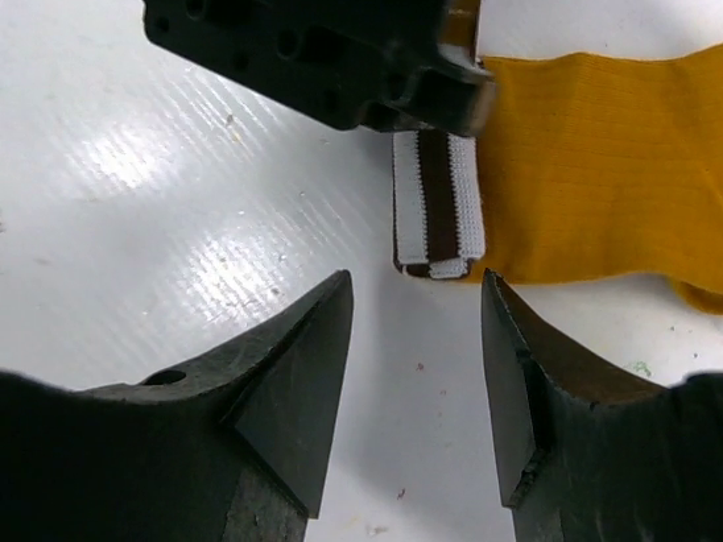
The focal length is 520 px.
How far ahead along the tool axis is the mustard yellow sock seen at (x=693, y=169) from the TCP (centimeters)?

5.2

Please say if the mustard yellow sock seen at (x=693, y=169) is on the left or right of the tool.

right

